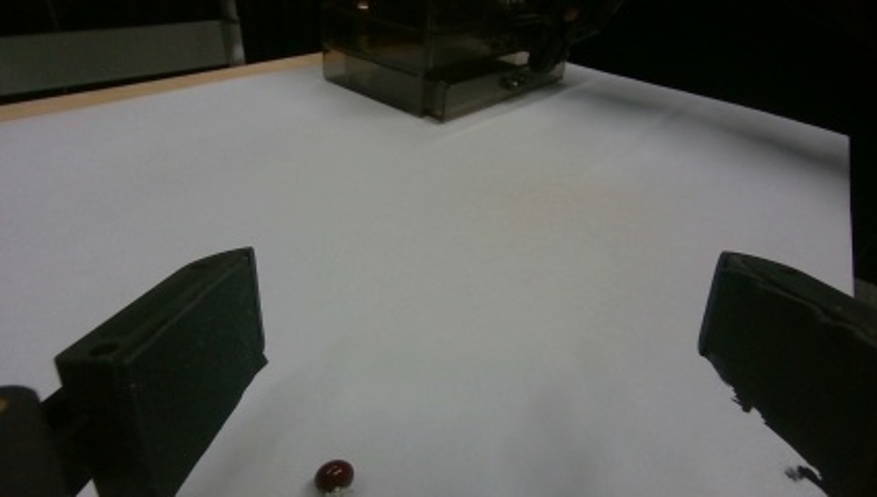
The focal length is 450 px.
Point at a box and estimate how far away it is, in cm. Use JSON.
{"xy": [445, 63], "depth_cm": 38.9}
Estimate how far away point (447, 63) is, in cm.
39.0
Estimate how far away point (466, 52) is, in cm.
40.5
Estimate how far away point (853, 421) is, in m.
0.064
